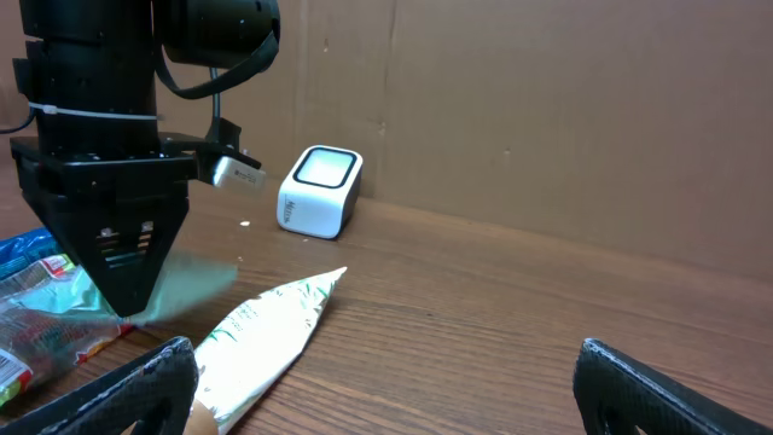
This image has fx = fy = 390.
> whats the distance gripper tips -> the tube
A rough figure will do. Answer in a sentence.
The straight-line distance between the gripper tips and the tube is 226 mm.
